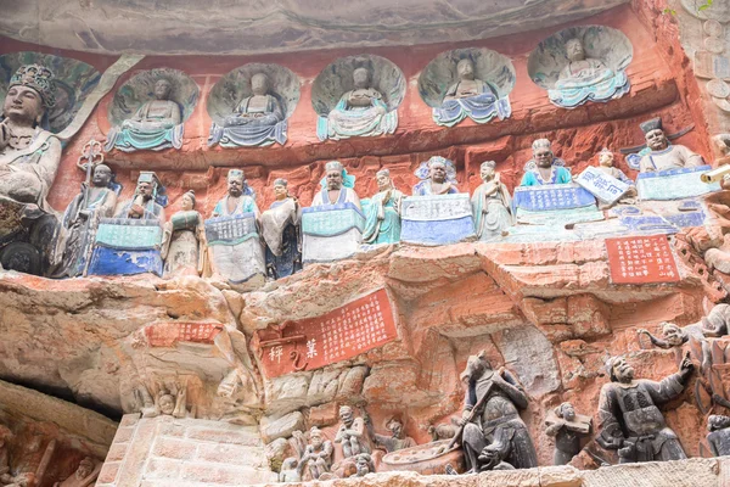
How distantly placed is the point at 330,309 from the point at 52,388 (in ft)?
9.97

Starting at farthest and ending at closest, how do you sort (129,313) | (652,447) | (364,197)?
(364,197) → (129,313) → (652,447)

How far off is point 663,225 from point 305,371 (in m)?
3.64

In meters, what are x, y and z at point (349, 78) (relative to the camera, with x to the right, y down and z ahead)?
(-0.19, -2.08, 11.98)

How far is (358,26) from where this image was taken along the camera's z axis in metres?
12.1

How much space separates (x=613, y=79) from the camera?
10.8 m

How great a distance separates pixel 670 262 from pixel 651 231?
0.41 meters

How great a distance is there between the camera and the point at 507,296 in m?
8.88

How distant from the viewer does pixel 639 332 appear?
834 cm

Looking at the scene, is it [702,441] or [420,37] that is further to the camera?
[420,37]

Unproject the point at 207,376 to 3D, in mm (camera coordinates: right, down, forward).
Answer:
(-1557, 1316, 9406)

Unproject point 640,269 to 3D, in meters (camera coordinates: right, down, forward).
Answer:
(2.44, 0.23, 8.45)

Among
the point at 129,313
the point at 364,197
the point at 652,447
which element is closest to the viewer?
the point at 652,447

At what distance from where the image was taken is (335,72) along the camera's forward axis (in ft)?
39.4

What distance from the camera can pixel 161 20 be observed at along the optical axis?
12.2m

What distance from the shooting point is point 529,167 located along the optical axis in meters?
10.3

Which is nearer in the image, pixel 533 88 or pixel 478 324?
pixel 478 324

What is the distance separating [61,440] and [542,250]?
521 centimetres

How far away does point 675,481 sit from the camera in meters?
6.83

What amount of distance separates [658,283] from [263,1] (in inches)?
247

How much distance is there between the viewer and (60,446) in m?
9.72

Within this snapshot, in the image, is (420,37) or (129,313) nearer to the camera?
(129,313)

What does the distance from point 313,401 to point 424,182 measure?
8.90 feet
